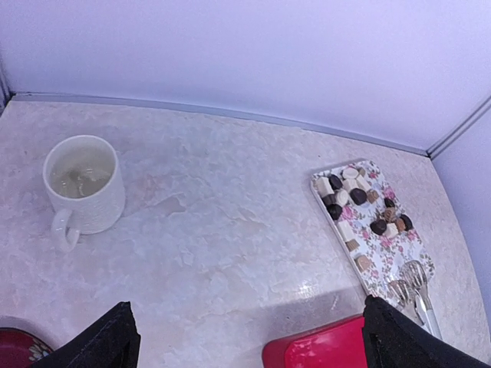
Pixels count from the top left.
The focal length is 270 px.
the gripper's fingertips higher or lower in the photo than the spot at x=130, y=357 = higher
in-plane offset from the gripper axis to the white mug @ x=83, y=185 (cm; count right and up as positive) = -22.0, -5.5
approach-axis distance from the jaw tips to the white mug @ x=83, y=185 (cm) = 22.7
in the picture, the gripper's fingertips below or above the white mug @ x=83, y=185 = below
